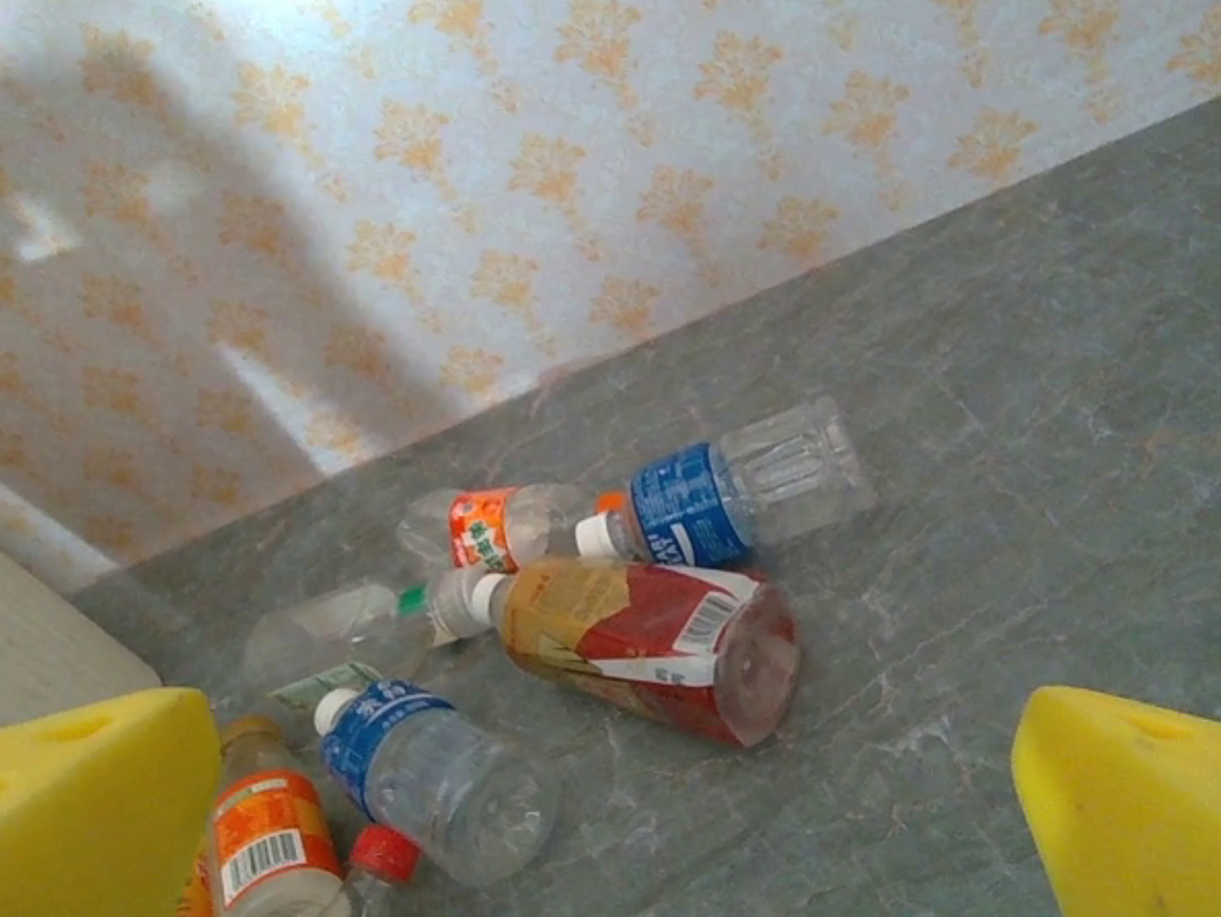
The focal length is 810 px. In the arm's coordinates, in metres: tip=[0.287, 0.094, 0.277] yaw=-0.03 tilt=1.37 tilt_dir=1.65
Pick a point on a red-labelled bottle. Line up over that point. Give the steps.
Red-labelled bottle: at (646, 646)
Spot straight below the gripper: below the picture
Error right in the picture ≈ -0.085 m
Error up in the picture ≈ 0.162 m
Picture right, in the arm's axes = (cos(yaw), sin(yaw)) = (cos(-0.03), sin(-0.03)) = (1.000, -0.030)
Picture up, in the arm's axes = (-sin(yaw), cos(yaw)) = (0.030, 1.000)
Move = error right × picture right + error up × picture up = -0.085 × (1.000, -0.030) + 0.162 × (0.030, 1.000) = (-0.080, 0.165) m
New position = tip + move = (0.287, 0.094) + (-0.080, 0.165) = (0.207, 0.259) m
Length of the move = √((-0.080)² + 0.165²) = 0.183 m
Lined up to begin with (within 0.02 m)? 0.183 ≥ 0.02, so no
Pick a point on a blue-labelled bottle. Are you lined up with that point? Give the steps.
Blue-labelled bottle: at (718, 494)
Spot straight below the gripper: below the picture
Error right in the picture ≈ -0.045 m
Error up in the picture ≈ 0.247 m
Picture right, in the arm's axes = (cos(yaw), sin(yaw)) = (cos(-0.03), sin(-0.03)) = (1.000, -0.030)
Picture up, in the arm's axes = (-sin(yaw), cos(yaw)) = (0.030, 1.000)
Move = error right × picture right + error up × picture up = -0.045 × (1.000, -0.030) + 0.247 × (0.030, 1.000) = (-0.038, 0.248) m
New position = tip + move = (0.287, 0.094) + (-0.038, 0.248) = (0.249, 0.342) m
Length of the move = √((-0.038)² + 0.248²) = 0.251 m
Lined up (within 0.02 m)? 0.251 ≥ 0.02, so no
